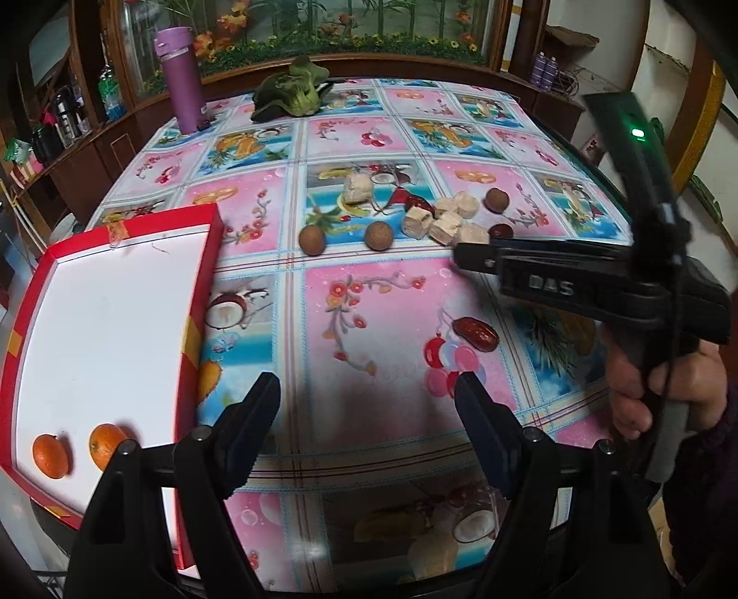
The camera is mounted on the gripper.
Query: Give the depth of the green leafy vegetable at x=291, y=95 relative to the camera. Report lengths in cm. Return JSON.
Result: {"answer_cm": 32.4}
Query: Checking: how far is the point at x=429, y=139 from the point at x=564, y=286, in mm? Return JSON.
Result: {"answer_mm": 315}
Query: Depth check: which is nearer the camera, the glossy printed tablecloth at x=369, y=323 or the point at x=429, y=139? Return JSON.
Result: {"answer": "glossy printed tablecloth at x=369, y=323"}
